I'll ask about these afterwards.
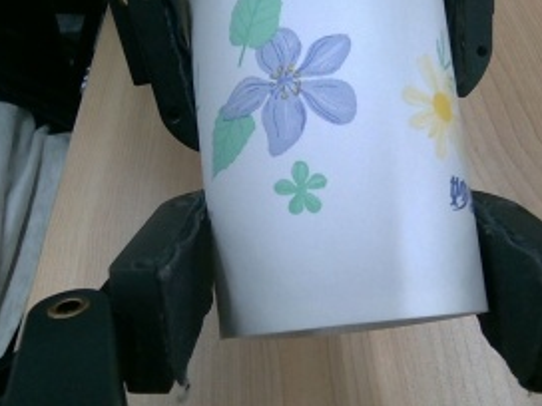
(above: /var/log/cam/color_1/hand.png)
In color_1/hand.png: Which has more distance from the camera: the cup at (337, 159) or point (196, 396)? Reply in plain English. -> Point (196, 396), it's more distant.
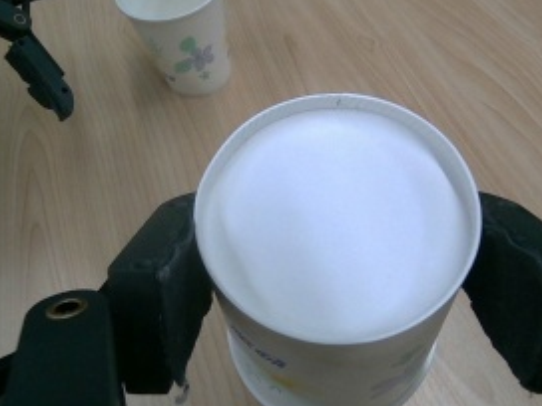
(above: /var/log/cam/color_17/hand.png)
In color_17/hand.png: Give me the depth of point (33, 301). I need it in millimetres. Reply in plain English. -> Maybe 281 millimetres.
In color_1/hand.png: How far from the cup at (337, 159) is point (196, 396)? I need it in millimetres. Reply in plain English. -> Estimated: 138 millimetres.
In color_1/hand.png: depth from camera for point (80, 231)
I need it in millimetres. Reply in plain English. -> 222 millimetres.
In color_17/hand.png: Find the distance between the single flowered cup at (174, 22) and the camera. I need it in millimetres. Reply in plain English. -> About 278 millimetres.
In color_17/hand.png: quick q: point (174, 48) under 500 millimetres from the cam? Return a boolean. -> true
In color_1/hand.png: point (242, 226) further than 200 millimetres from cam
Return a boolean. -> false
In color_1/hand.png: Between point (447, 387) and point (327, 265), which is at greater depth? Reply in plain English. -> It would be point (447, 387).
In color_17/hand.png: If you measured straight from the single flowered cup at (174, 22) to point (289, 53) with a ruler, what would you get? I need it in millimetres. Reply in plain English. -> About 111 millimetres apart.
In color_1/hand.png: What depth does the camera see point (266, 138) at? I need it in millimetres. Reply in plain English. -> 72 millimetres, roughly.
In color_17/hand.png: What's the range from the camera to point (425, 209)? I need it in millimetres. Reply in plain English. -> It's 84 millimetres away.
